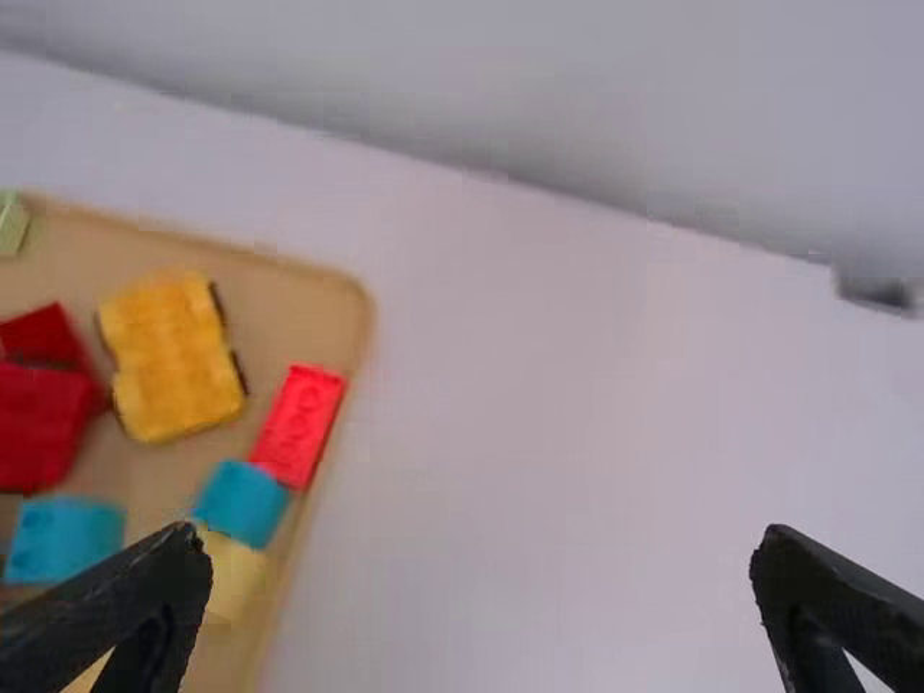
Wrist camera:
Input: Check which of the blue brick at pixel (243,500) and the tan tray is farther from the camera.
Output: tan tray
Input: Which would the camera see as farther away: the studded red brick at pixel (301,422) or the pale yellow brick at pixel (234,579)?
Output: studded red brick
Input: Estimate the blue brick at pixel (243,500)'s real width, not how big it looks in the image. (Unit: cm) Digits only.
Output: 4.1
